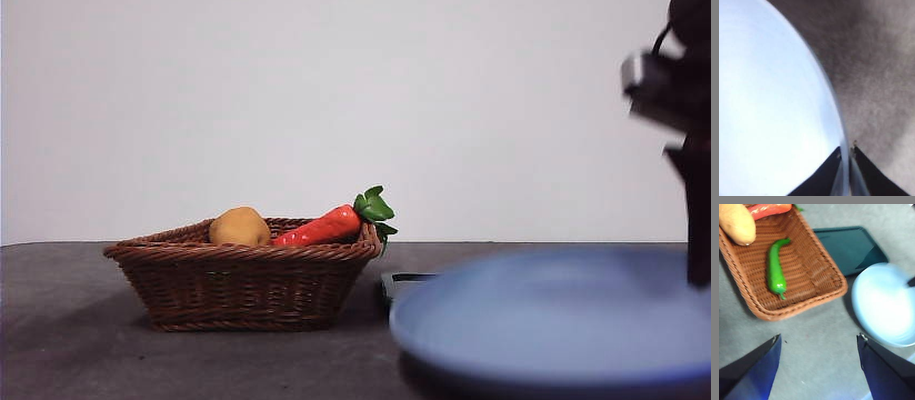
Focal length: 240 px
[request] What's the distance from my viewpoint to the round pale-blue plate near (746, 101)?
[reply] Roughly 17.8 cm
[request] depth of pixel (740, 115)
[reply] Roughly 18.4 cm
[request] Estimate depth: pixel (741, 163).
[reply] Roughly 19.2 cm
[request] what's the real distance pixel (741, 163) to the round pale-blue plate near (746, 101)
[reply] Roughly 5.0 cm
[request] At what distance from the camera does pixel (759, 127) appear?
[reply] Roughly 17.9 cm
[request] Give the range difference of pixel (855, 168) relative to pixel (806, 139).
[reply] Roughly -5.7 cm
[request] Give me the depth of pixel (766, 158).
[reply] Roughly 18.0 cm
